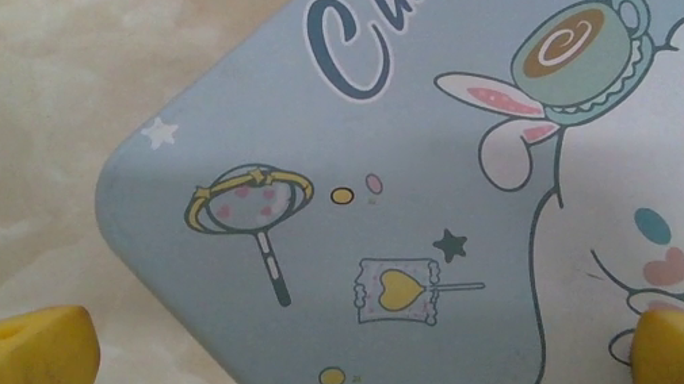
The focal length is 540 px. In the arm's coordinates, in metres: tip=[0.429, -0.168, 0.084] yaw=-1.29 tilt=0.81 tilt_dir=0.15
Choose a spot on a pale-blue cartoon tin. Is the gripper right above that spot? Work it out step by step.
Pale-blue cartoon tin: at (476, 154)
Spot straight below the gripper: (362, 337)
Offset right in the image ≈ 0.020 m
Offset up in the image ≈ 0.033 m
Image right, in the arm's axes = (cos(yaw), sin(yaw)) = (cos(-1.29), sin(-1.29)) = (0.277, -0.961)
Image up, in the arm's axes = (-sin(yaw), cos(yaw)) = (0.961, 0.277)
Move = offset right × image right + offset up × image up = 0.020 × (0.277, -0.961) + 0.033 × (0.961, 0.277) = (0.037, -0.010) m
Goal = tip + move = (0.429, -0.168) + (0.037, -0.010) = (0.466, -0.178) m
Length of the move = √(0.037² + (-0.010)²) = 0.038 m
Lined up (within 0.02 m)? 0.038 ≥ 0.02, so no
